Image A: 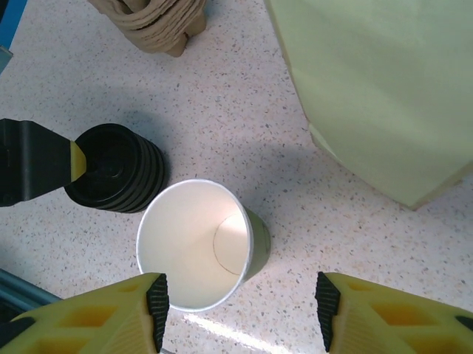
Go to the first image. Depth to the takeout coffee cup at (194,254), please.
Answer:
0.27 meters
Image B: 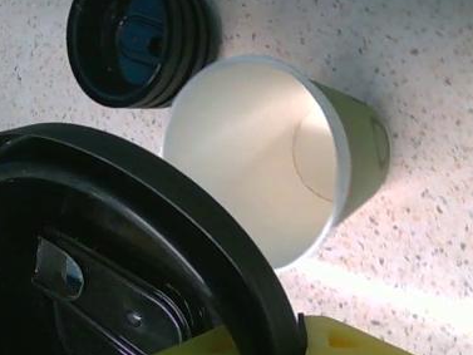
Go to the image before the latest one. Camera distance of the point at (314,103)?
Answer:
0.18 meters
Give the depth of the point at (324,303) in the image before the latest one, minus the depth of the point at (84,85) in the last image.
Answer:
-0.23 meters
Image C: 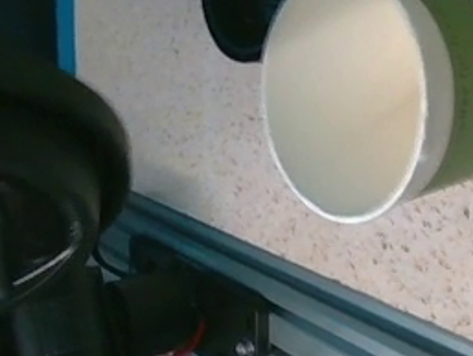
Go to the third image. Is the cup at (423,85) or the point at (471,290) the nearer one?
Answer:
the cup at (423,85)
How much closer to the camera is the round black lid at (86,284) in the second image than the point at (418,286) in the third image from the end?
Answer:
0.12 meters
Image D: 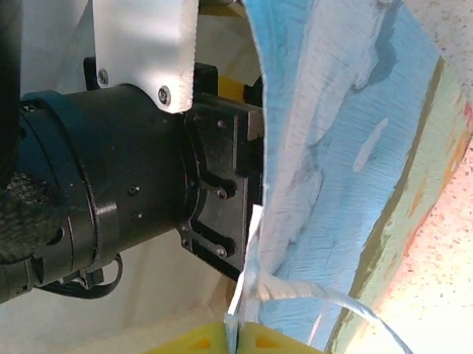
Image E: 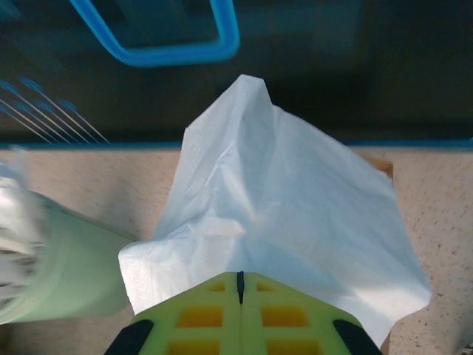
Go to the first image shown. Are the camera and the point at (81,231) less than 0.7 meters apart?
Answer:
yes
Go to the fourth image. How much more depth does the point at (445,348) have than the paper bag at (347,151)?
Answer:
0.15 meters
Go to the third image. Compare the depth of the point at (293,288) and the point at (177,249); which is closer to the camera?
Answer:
the point at (293,288)
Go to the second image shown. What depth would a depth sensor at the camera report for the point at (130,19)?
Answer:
0.32 meters
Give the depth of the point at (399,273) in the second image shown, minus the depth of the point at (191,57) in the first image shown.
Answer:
-0.09 meters
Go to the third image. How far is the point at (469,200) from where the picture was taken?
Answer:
0.34 meters
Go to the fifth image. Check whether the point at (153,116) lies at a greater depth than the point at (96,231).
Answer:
yes
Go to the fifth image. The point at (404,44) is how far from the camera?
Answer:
0.24 meters
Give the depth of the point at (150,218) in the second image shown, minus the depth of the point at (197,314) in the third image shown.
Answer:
-0.48 meters
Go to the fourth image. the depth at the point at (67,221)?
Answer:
0.11 meters
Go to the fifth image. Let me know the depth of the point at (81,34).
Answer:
0.27 meters
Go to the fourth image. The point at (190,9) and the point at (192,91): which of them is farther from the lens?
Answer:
the point at (192,91)
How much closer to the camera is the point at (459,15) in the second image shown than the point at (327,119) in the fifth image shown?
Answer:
0.10 meters
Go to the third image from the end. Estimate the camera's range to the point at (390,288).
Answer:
0.39 meters
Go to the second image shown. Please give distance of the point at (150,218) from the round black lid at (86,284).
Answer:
0.05 meters
